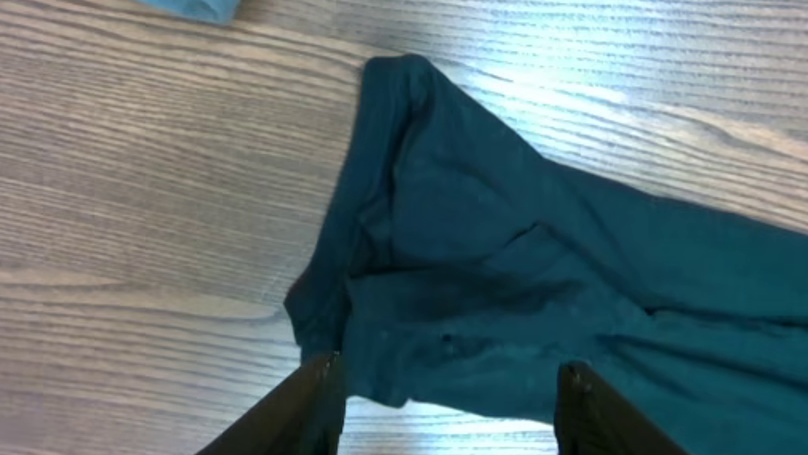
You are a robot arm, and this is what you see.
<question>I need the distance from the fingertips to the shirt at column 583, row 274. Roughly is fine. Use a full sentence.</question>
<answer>The shirt at column 583, row 274 lies roughly 23 centimeters from the fingertips.</answer>
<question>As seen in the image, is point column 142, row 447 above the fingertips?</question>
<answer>No.</answer>
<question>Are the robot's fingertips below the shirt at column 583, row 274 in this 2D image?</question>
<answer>Yes.</answer>
